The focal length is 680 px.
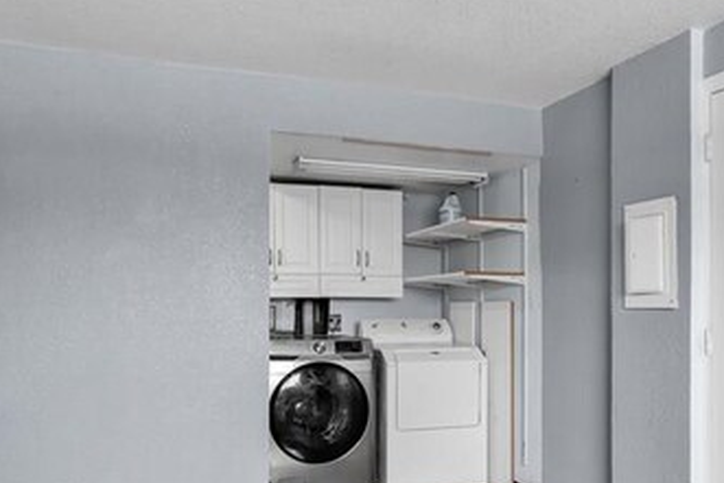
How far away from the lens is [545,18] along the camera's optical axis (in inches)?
104

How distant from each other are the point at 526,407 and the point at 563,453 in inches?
15.0

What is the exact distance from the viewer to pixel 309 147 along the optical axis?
3.67m

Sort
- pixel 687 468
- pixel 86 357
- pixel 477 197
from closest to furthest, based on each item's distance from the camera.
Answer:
pixel 687 468 → pixel 86 357 → pixel 477 197

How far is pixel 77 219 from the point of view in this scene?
3.11 m

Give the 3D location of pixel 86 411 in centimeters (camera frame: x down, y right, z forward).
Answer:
(76, -120, 305)

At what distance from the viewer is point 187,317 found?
3.19 meters

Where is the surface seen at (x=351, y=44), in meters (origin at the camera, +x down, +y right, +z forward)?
(-0.83, -0.03, 2.97)

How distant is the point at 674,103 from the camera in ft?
9.00

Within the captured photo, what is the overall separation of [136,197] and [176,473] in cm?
127

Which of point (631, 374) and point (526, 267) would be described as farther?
point (526, 267)

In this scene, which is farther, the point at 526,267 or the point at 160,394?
the point at 526,267

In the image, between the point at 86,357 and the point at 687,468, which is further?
the point at 86,357

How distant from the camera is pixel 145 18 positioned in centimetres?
278

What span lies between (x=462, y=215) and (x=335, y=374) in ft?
4.73

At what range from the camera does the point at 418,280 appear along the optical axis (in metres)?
4.32

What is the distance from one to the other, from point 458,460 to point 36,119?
9.52 feet

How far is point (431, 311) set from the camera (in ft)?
16.1

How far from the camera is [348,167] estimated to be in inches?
151

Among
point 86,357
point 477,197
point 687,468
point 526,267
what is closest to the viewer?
point 687,468

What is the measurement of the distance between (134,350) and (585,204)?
2.30 m

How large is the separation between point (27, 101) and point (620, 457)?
120 inches

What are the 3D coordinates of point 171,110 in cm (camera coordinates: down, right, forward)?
(-59, -86, 326)
